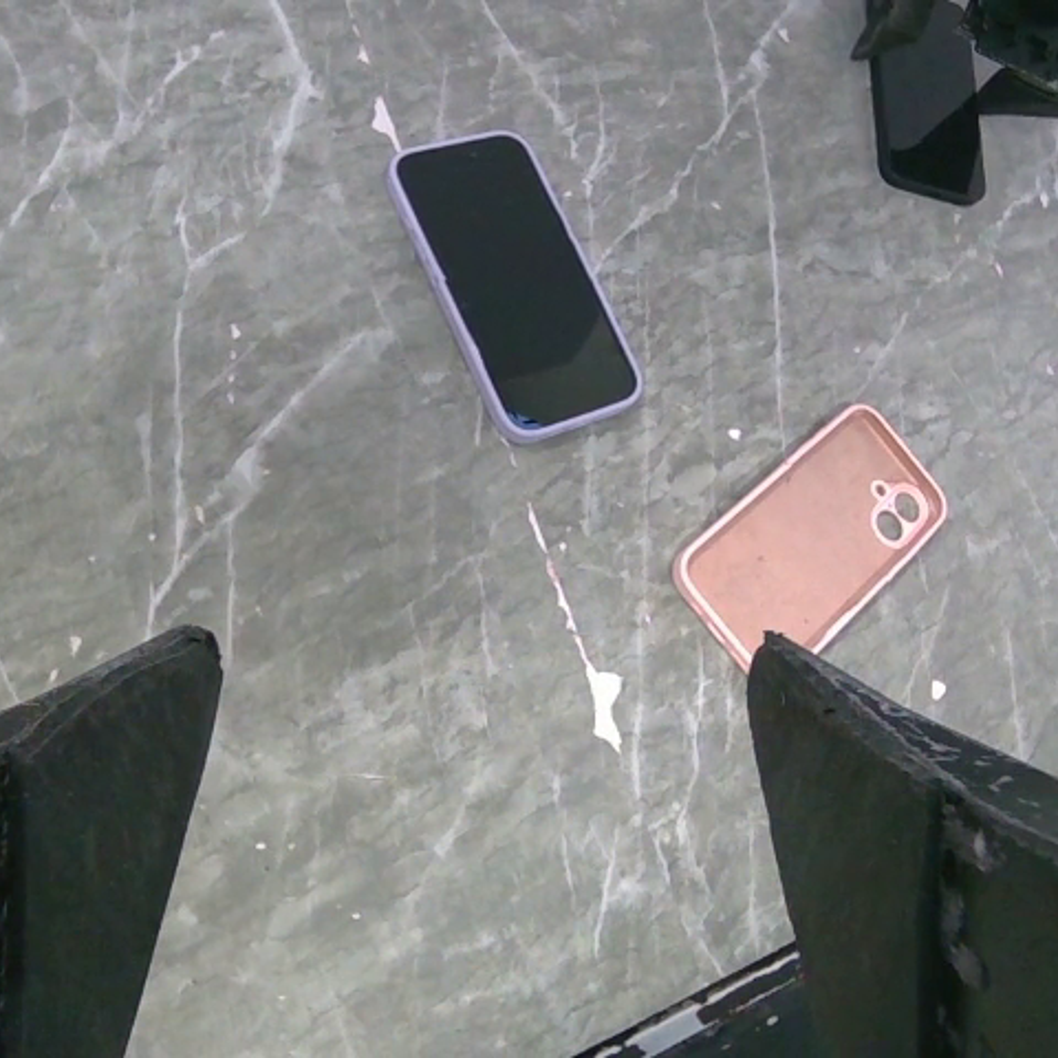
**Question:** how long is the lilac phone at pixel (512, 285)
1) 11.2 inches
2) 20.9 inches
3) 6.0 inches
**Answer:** 3

